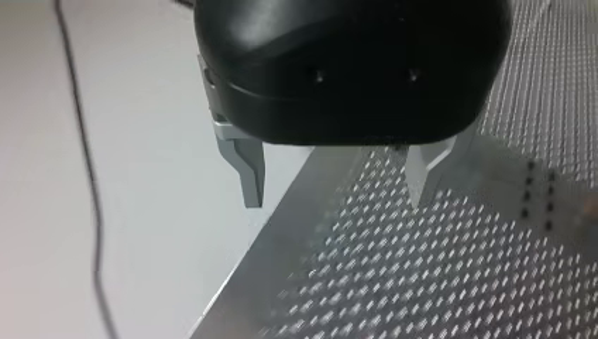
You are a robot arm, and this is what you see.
1. distance from camera to the spot at pixel column 326, row 199 (centimeters)? Leave out the unit.
45.9
2. depth of the spot at pixel column 299, row 317
(Unit: centimeters) Leave out the unit.
37.3
3. Which is nearer in depth, the spot at pixel column 580, row 68 or the spot at pixel column 224, row 240?
spot at pixel column 224, row 240
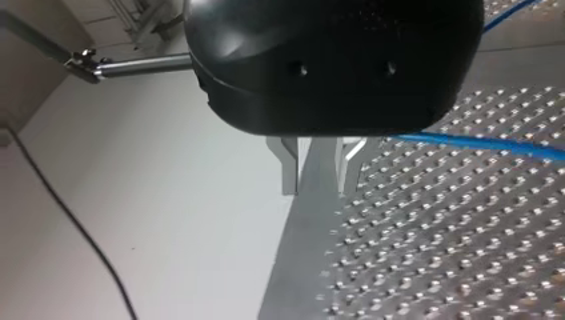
4. distance from camera to the spot at pixel column 96, row 230 (centimeters)? Leave out the unit.
153.5
5. depth of the spot at pixel column 17, row 103
(Unit: centimeters) Leave out the unit.
224.1
6. Which is nearer in depth, the spot at pixel column 325, row 143 or the spot at pixel column 525, row 230?
spot at pixel column 525, row 230
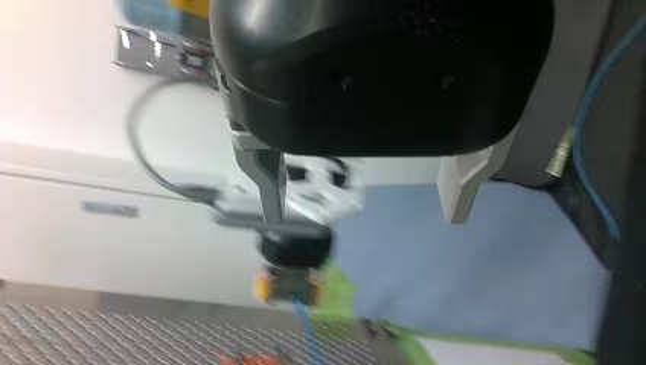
7. distance from camera to the spot at pixel column 110, row 149 (centimeters)? Leave out the unit.
126.0
8. depth of the spot at pixel column 51, row 148
(Unit: centimeters) Leave out the unit.
122.7
9. Which is nearer in depth, the spot at pixel column 104, row 209 or the spot at pixel column 93, row 336?
spot at pixel column 93, row 336
